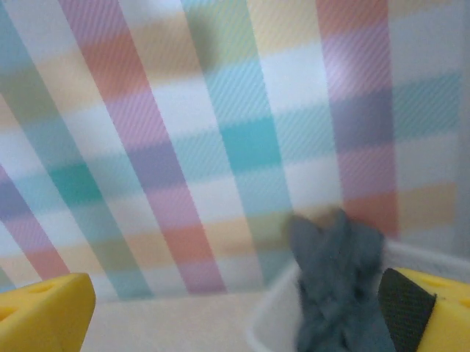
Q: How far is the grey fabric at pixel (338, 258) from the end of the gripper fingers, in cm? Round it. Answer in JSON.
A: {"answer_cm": 42}
